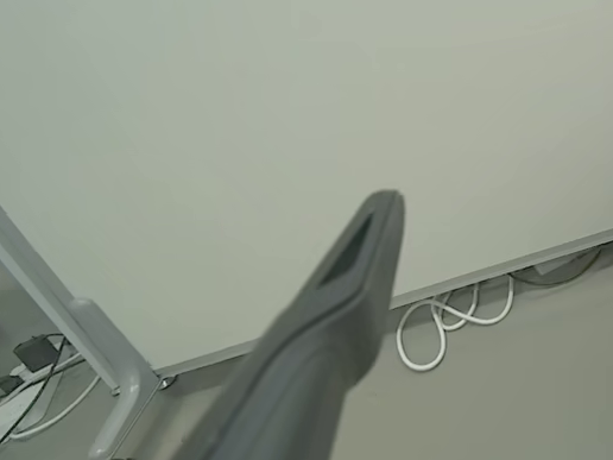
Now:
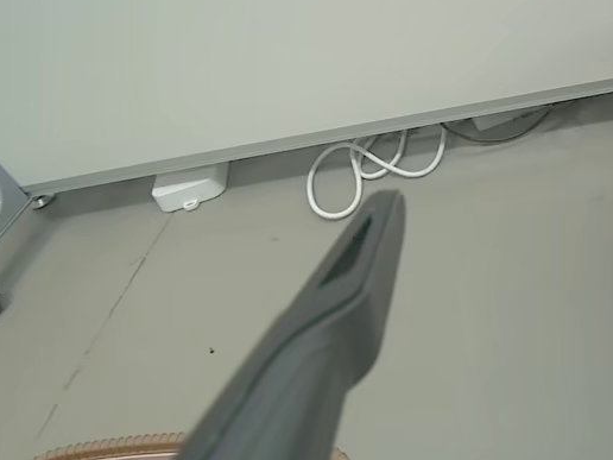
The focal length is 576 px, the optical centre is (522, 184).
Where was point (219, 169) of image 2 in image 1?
hidden
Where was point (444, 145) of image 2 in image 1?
[513, 292]
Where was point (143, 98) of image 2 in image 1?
[259, 282]
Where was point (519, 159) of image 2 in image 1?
[580, 296]
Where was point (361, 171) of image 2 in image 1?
[443, 324]
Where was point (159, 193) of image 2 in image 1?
hidden
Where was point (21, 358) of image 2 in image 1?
out of view
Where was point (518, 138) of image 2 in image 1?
[576, 277]
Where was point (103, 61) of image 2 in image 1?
[229, 256]
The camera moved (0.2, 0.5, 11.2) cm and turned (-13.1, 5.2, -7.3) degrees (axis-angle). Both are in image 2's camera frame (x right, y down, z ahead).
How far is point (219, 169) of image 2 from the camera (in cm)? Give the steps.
Same point in image 1: hidden, so can't triangulate
Depth by eye ~ 82.9 cm
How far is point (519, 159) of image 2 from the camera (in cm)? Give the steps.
Same point in image 1: (580, 296)
Lens distortion: small
Without the rotation = (580, 296) rotated by (13.1, -5.2, 7.3) degrees = (521, 166)
Shift in y = 166 - 159 = 7 px, too small to triangulate
Depth by eye ~ 76.5 cm
